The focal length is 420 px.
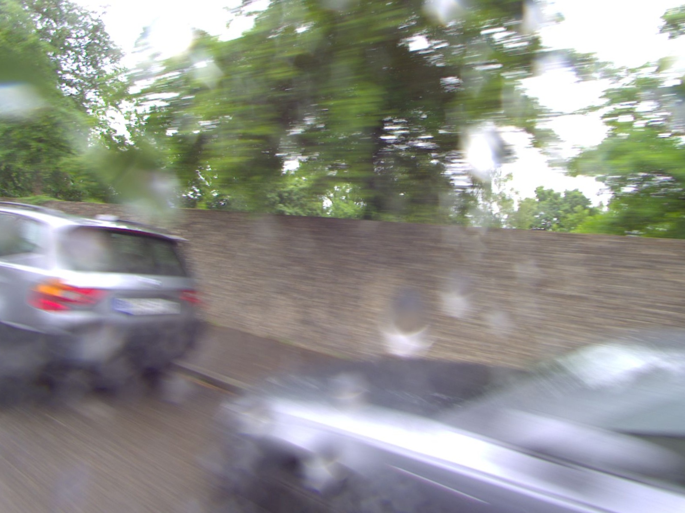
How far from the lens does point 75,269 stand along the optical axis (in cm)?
346

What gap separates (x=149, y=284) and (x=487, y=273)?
13.4 feet

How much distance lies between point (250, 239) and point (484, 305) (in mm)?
4471

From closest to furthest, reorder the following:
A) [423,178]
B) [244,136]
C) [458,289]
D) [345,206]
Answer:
[244,136] → [458,289] → [423,178] → [345,206]

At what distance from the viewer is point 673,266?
4577 millimetres

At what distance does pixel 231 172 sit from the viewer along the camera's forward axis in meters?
5.03

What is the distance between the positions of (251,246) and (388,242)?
2814 mm

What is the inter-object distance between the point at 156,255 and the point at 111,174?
989cm

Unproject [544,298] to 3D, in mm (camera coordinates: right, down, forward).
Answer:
(2526, 501, 5185)

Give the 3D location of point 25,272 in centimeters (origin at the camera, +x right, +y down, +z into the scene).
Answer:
(-246, 13, 337)

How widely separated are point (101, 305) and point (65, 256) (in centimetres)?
46

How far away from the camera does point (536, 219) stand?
50774 mm

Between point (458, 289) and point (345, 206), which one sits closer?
point (458, 289)

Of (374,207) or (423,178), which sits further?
(423,178)

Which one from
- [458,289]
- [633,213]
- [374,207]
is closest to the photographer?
[458,289]

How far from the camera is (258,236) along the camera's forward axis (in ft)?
25.8

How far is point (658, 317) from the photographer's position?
4.56 m

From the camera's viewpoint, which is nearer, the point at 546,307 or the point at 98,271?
the point at 98,271

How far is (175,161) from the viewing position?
747cm

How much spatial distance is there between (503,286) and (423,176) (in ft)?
11.9

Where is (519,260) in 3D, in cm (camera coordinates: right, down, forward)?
(230, 6, 543)

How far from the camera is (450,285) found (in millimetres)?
5864

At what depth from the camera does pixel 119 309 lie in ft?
11.6
